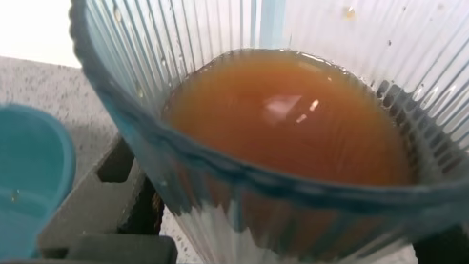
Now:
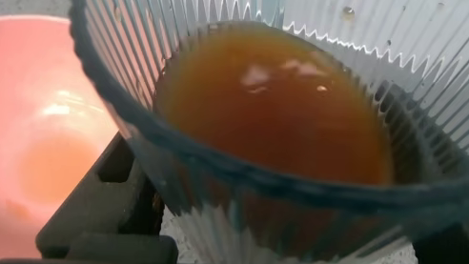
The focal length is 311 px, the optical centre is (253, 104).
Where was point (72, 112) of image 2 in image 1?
out of view
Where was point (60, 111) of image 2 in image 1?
out of view
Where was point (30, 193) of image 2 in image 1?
out of view
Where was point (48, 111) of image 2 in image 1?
out of view
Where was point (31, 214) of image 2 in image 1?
out of view
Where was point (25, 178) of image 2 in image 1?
out of view
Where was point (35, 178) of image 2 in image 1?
out of view
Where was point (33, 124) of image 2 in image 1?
out of view
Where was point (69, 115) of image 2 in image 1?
out of view
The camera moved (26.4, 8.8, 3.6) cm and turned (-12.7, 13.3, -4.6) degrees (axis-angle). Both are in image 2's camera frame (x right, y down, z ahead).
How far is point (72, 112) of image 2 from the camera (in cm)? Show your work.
Match in image 1: out of view, so can't triangulate
Estimated depth ~ 22.4 cm
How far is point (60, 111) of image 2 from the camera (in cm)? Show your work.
Match in image 1: out of view, so can't triangulate
Estimated depth ~ 22.2 cm
